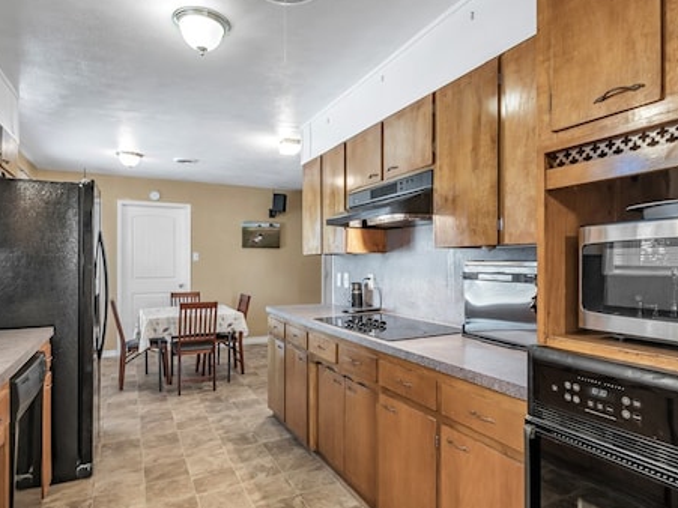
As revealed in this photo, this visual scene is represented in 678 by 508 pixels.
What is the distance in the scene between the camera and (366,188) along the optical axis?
9.53 feet

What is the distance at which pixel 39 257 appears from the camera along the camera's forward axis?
2.66m

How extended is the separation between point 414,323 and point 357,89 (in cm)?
166

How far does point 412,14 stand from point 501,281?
4.61 ft

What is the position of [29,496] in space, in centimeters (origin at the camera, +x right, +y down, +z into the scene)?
(-171, 134, 247)

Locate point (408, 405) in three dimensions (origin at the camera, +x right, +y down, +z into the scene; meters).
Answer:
(0.30, 0.64, 1.86)

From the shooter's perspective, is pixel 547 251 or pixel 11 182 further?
pixel 11 182

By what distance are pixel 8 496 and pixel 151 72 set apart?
2443 mm

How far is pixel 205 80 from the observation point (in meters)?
3.05

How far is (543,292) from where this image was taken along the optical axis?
4.16ft

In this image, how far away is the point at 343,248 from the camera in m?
3.21

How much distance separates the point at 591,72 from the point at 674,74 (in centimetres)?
21

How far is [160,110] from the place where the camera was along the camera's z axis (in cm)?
364

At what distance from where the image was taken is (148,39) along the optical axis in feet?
8.23

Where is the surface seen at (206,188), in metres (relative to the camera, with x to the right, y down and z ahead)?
(-1.96, -0.97, 6.66)

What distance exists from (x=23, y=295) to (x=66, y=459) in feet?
3.31

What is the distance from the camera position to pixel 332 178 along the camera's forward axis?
3.37 m

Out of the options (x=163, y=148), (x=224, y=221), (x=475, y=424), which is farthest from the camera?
(x=224, y=221)

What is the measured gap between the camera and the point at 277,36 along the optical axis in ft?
8.03

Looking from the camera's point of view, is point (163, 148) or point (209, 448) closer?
point (209, 448)

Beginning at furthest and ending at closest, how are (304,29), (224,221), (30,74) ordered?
(224,221) → (30,74) → (304,29)

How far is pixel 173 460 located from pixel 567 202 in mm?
2856

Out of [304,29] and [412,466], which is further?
[304,29]
